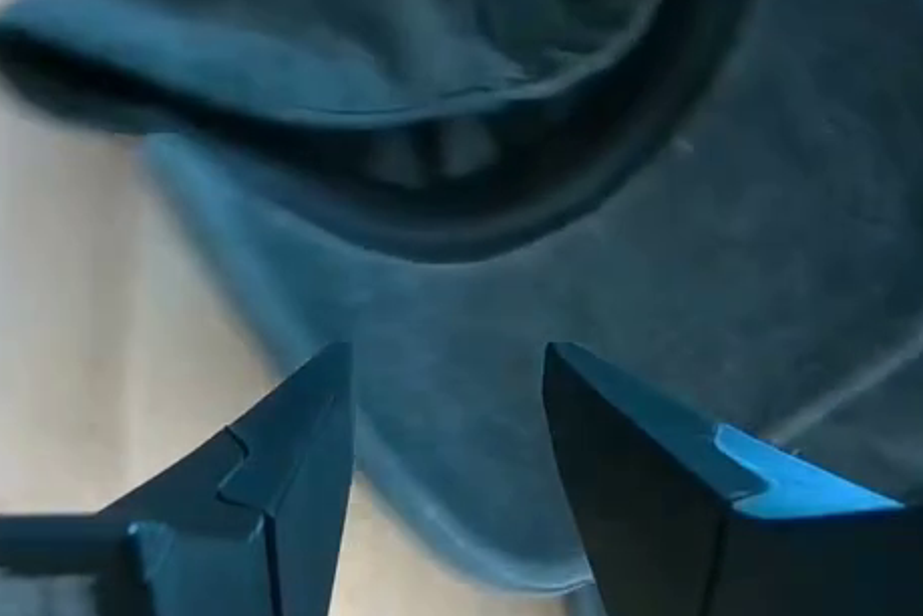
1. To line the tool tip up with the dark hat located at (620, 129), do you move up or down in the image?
up
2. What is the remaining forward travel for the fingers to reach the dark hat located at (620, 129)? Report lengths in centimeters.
6.7
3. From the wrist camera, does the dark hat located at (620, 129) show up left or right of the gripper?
right
